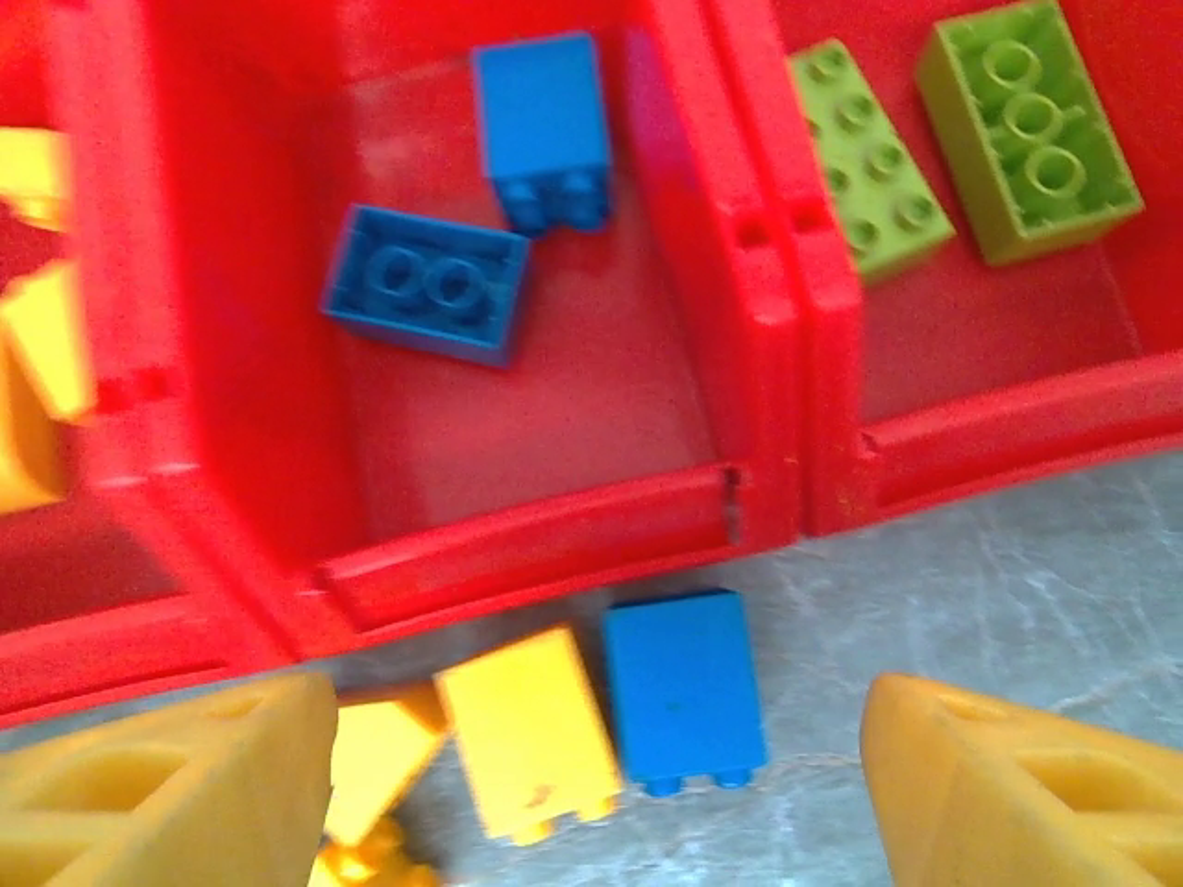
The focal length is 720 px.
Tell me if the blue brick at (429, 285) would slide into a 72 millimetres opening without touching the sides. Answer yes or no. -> Yes
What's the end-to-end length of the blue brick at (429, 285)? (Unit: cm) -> Around 5.0 centimetres, longest side.
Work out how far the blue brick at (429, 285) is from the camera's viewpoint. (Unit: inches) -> 7.5 inches from the camera.
